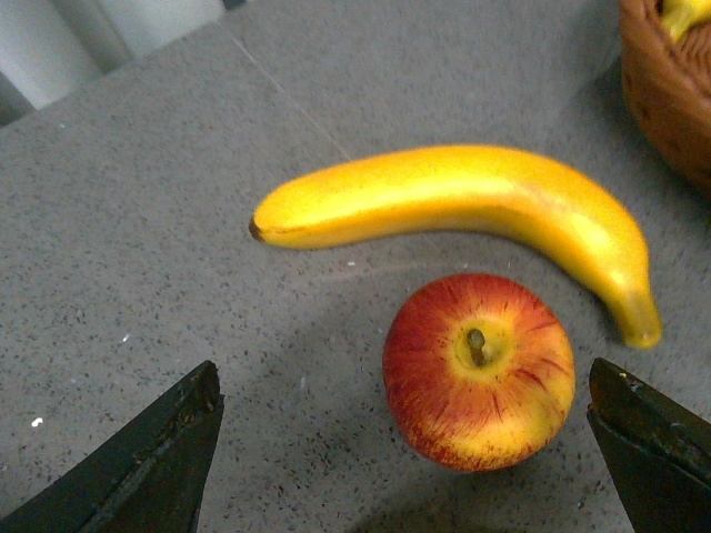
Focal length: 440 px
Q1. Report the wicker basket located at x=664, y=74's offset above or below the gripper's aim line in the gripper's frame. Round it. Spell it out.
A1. Up by five centimetres

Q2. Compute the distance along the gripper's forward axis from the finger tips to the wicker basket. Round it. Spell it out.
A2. Thirteen centimetres

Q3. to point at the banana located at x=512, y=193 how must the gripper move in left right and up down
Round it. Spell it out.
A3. Right by six centimetres and up by zero centimetres

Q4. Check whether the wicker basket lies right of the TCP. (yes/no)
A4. Yes

